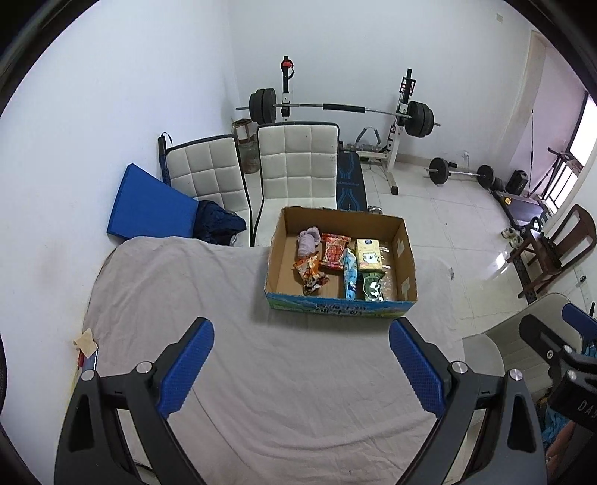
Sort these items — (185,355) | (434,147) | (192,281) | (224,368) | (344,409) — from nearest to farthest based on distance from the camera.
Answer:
1. (185,355)
2. (344,409)
3. (224,368)
4. (192,281)
5. (434,147)

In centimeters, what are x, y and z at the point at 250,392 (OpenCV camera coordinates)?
(-10.4, 28.8, 40.4)

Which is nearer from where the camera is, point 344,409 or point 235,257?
point 344,409

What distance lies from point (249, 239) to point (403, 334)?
38.33 inches

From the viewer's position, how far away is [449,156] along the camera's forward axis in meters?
1.905

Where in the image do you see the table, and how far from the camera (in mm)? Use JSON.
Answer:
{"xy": [187, 284], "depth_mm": 547}

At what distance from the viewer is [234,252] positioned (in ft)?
1.998

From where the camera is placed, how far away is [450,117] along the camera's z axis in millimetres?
1541

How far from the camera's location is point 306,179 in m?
1.087

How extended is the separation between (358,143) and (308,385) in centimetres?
202.8

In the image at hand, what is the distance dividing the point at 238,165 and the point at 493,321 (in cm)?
181.7

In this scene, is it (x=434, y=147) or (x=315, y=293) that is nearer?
(x=315, y=293)

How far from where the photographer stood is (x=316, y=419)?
37.0cm

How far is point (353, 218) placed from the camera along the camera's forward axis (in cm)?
57.3

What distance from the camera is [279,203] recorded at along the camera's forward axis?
45.30 inches

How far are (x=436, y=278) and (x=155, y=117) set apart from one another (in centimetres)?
121.8

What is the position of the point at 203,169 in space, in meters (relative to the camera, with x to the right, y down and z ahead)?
(-0.444, -0.381, 0.931)

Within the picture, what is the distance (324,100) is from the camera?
1.629 metres
